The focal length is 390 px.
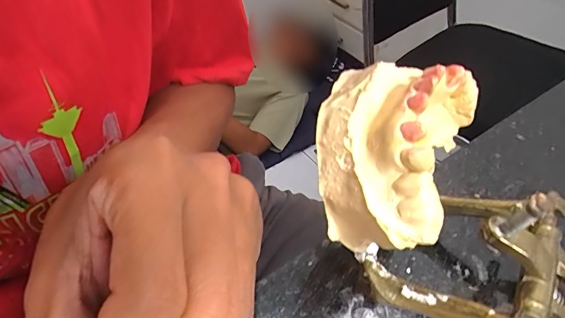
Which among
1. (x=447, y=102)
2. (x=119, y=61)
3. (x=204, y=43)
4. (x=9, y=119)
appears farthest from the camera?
(x=204, y=43)

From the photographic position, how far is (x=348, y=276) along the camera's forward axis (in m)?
0.15

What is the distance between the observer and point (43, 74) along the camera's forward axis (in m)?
0.21

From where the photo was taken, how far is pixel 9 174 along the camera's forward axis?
21.6 centimetres

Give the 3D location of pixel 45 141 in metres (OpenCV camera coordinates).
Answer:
(-0.136, -0.010, 0.223)

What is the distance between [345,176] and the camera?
114 millimetres

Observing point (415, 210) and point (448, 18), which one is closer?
point (415, 210)

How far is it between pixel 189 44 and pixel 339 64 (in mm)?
1392

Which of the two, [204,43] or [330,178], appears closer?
[330,178]

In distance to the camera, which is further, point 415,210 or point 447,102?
point 447,102

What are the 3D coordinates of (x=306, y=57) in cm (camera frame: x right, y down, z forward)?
(10.1, -42.1, 160.2)

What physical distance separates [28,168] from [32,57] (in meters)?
0.07

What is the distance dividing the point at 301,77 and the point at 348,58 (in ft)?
0.68

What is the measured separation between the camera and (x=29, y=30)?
19.4 centimetres

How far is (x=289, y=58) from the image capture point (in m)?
1.63

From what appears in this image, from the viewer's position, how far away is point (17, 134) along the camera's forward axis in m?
0.21

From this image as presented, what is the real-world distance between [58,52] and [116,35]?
3.6 centimetres

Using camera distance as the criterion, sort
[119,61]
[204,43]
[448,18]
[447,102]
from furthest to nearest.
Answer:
[448,18] > [204,43] > [119,61] > [447,102]

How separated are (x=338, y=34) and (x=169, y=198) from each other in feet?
5.31

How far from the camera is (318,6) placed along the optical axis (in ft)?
5.12

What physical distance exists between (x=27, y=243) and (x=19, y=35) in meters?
0.15

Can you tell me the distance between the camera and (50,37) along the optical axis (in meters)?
0.20

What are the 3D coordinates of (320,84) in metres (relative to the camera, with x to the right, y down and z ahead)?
(0.157, -0.307, 1.593)
